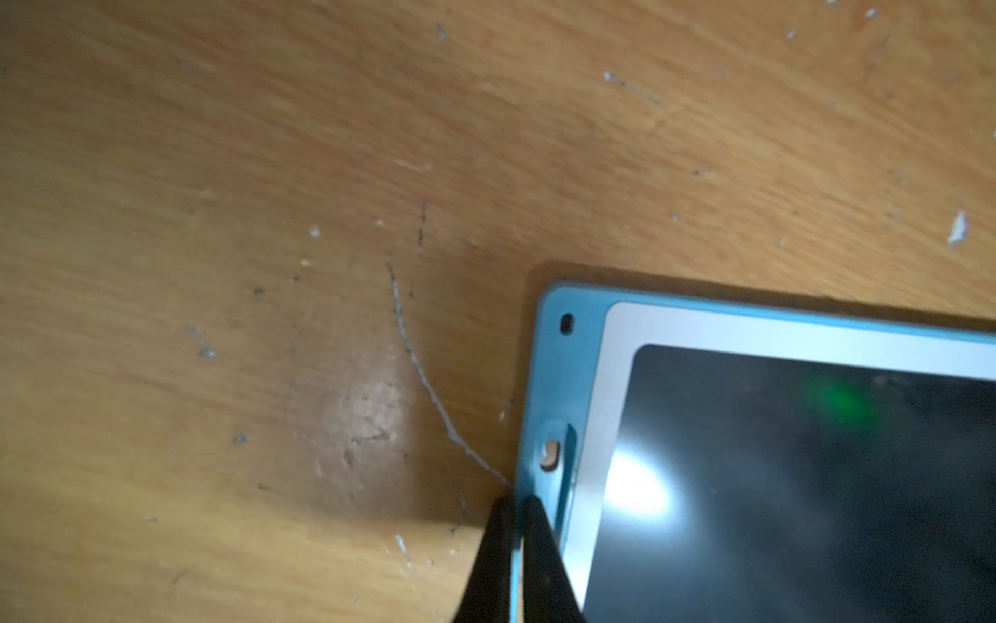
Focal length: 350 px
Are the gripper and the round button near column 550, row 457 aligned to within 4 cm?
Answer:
yes
